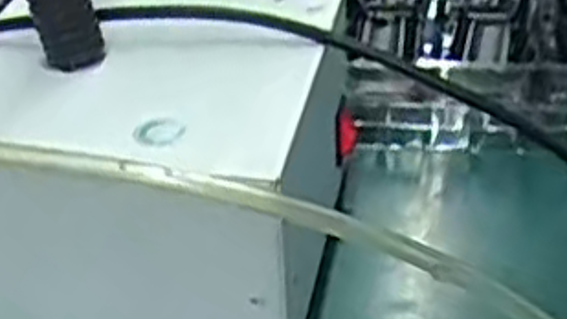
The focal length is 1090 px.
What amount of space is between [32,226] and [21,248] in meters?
0.013

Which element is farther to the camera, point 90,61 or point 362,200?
point 362,200

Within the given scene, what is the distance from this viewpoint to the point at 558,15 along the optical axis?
0.660 metres

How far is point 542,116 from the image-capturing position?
23.98 inches

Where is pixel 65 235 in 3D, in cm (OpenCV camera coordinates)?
(-8.9, 3.1, 43.8)

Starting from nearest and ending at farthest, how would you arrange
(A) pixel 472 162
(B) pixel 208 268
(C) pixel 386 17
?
(B) pixel 208 268 → (A) pixel 472 162 → (C) pixel 386 17

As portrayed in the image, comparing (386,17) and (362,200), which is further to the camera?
(386,17)

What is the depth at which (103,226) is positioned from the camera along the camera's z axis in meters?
0.431

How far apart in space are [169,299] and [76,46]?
12.8 centimetres

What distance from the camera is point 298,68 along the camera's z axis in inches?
18.83

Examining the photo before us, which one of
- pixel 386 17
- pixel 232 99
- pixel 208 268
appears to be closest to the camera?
pixel 208 268

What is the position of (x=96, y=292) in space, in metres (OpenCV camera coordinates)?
(-0.078, 0.055, 0.450)

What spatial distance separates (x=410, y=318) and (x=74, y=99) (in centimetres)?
17.9

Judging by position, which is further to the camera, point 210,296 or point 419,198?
point 419,198

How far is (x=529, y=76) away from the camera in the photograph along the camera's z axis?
60.7 cm

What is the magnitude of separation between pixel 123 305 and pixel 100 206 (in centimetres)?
5.1

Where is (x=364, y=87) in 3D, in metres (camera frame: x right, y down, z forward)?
(0.045, -0.041, 0.614)

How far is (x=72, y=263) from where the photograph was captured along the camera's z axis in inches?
17.52

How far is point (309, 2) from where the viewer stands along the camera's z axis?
21.50 inches

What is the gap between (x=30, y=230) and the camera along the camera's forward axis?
0.441 metres

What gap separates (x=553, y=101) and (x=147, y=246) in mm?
282

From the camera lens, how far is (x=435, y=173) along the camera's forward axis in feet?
2.000

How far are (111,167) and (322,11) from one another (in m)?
0.195
